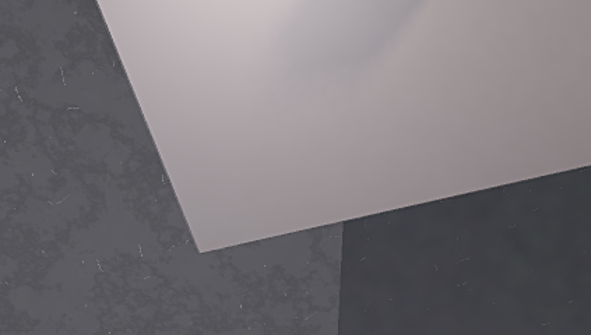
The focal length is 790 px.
Report the depth value at the surface at <442, 172>. In m, please.
=> 0.48 metres
Report the depth value at the surface at <17, 309>. In m, please.
=> 1.40 metres
Work out which of the surface at <77, 62> and the surface at <450, 53> is closer to the camera.
=> the surface at <450, 53>
